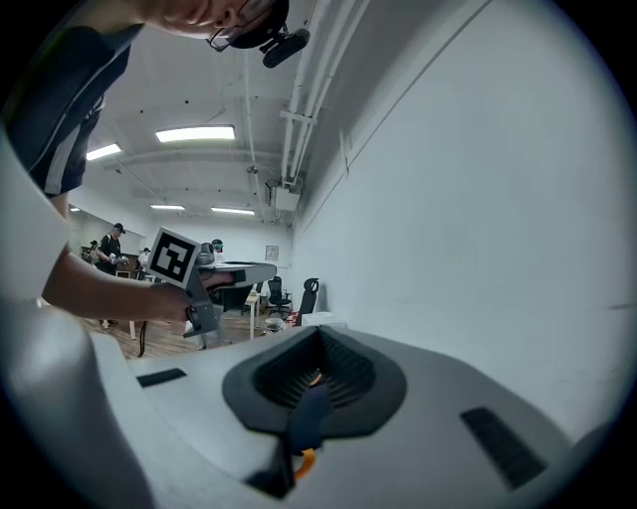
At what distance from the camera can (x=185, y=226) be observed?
401.4 cm

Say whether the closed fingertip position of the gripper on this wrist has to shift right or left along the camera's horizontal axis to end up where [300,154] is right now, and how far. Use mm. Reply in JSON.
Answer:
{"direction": "left", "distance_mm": 232}

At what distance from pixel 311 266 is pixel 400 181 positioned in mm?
1776

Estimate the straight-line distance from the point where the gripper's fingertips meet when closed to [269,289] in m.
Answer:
4.71

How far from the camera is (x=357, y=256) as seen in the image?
101.3cm

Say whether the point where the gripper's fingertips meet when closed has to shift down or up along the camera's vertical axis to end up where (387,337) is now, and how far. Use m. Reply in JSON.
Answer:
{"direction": "down", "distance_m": 0.367}

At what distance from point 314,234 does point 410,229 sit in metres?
1.73

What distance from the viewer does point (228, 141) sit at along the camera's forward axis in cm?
209.9

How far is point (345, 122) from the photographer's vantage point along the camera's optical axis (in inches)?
51.75

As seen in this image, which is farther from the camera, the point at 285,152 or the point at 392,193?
the point at 285,152

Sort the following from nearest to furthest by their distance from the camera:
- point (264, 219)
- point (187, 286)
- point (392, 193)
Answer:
point (187, 286)
point (392, 193)
point (264, 219)

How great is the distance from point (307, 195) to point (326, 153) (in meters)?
1.14

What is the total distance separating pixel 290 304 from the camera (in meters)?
4.25

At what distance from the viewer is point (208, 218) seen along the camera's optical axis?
4.24 m

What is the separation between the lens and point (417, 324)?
504mm

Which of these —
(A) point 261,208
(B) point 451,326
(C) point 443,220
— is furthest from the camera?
(A) point 261,208

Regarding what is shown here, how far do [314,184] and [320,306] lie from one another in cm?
196.2

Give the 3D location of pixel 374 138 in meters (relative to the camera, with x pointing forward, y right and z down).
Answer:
(0.827, 0.373, -0.761)

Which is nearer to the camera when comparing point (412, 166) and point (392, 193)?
point (412, 166)

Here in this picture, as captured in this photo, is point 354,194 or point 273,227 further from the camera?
point 273,227

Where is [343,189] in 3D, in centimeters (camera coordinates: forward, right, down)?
(129.8, 23.0, -57.8)

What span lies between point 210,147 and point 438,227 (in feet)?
11.35

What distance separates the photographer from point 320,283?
5.799 ft

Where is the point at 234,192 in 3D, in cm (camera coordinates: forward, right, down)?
(344.7, -217.1, -156.6)

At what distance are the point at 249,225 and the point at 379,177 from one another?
457.6 centimetres

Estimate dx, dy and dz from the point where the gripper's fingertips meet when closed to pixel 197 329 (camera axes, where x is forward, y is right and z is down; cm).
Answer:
(7.0, -17.5, 6.3)

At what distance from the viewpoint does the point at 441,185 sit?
436 mm
